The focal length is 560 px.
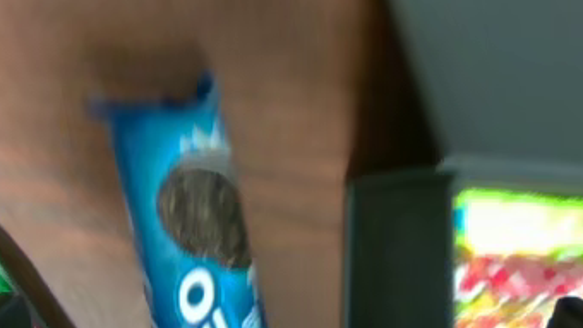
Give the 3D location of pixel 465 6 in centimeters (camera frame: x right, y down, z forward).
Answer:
(7.6, -6.9, 24.0)

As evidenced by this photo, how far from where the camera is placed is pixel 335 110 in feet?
0.866

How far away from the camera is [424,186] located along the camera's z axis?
20.5 cm

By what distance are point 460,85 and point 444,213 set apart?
2.02 inches

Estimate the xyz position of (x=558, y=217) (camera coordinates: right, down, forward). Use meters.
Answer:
(0.136, 0.027, 0.286)

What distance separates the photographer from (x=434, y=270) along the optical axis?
7.66 inches

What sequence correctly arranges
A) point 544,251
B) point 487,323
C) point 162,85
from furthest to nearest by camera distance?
point 544,251
point 487,323
point 162,85

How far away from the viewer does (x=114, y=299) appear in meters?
0.225

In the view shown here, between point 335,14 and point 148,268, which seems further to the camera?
point 335,14

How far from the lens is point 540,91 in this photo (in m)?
0.223

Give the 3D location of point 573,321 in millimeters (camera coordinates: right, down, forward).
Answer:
(44, 24, 89)

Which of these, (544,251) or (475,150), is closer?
(475,150)

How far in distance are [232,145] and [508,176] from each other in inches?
4.50

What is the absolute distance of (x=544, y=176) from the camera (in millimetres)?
201

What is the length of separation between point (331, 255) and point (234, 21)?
115 mm

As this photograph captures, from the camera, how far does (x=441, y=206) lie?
193 millimetres

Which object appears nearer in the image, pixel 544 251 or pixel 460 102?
pixel 460 102

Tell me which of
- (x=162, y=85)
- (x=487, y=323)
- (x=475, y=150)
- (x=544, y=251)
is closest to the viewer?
(x=475, y=150)

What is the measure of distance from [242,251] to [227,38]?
0.099 meters

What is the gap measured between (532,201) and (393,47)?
104mm

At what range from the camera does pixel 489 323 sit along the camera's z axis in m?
0.260

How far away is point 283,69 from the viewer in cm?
25.7

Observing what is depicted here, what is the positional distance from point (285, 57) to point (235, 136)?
4.5 centimetres
